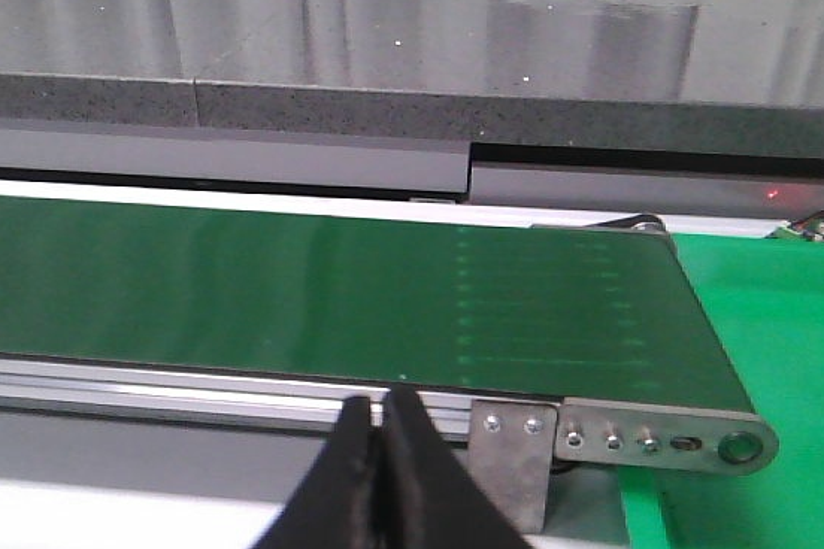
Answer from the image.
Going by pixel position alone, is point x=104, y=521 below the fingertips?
Yes.
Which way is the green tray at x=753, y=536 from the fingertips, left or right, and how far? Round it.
Right: 16 cm.
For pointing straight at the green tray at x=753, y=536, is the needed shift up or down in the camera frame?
Down.
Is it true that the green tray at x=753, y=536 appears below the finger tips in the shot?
Yes.
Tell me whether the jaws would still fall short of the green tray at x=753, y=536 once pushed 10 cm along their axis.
Yes.
